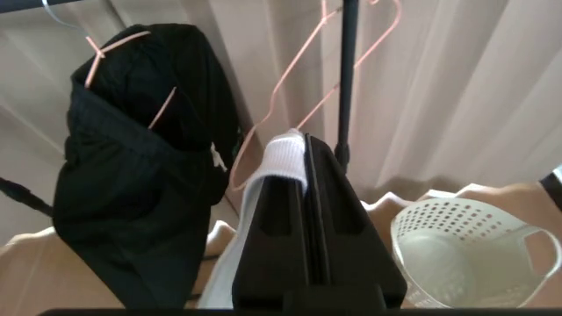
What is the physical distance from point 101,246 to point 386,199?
1250mm

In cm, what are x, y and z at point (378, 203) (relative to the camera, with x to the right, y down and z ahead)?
(47.5, 22.1, 139.3)

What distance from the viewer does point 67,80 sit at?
679 millimetres

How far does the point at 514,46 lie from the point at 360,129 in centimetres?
44.0

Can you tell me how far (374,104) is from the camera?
33.71 inches

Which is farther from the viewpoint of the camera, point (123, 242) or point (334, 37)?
point (334, 37)

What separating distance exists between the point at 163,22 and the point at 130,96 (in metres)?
0.223

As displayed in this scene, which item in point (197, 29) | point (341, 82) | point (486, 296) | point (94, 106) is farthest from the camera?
point (486, 296)

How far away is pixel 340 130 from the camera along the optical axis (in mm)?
521

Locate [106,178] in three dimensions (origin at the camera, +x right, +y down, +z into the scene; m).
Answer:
(-0.248, 0.030, 0.405)

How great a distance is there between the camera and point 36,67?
0.647 m

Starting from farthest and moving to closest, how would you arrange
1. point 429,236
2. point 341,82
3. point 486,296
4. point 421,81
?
1. point 429,236
2. point 486,296
3. point 421,81
4. point 341,82

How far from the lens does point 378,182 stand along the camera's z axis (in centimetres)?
121.3

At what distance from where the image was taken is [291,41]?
662mm

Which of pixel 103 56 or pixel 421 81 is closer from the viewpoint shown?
pixel 103 56

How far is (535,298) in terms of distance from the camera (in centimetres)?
107.8

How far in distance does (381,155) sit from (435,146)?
0.626 ft

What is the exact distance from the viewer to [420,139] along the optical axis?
1004mm

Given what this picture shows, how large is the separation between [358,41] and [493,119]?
0.585 meters

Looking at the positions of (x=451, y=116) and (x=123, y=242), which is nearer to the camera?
(x=123, y=242)

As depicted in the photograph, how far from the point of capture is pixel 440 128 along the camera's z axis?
0.949 metres

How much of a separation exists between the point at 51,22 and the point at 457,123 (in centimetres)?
111.7

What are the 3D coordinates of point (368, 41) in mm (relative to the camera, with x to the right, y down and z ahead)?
(212, -281, 690)
